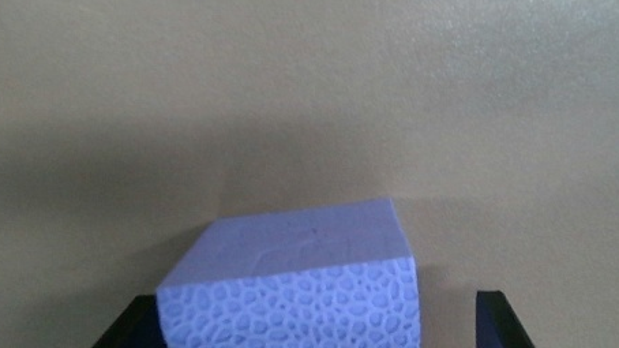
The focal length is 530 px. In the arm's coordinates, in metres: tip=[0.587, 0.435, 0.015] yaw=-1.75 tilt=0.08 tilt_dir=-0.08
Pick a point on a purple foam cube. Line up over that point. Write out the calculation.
Purple foam cube: pixel (291, 309)
Where the gripper would land: (321, 302)
Error right in the picture: about -0.004 m
Error up in the picture: about 0.016 m
Picture right, in the arm's axes = (cos(yaw), sin(yaw)) = (cos(-1.75), sin(-1.75)) = (-0.178, -0.984)
Picture up, in the arm's axes = (-sin(yaw), cos(yaw)) = (0.984, -0.178)
Move = error right * picture right + error up * picture up = -0.004 * (-0.178, -0.984) + 0.016 * (0.984, -0.178) = (0.016, 0.001) m
Goal = tip + move = (0.587, 0.435) + (0.016, 0.001) = (0.603, 0.436) m
Length of the move = sqrt(0.016^2 + 0.001^2) = 0.016 m
Lined up to begin with (within 0.02 m)? 0.016 < 0.02, so yes
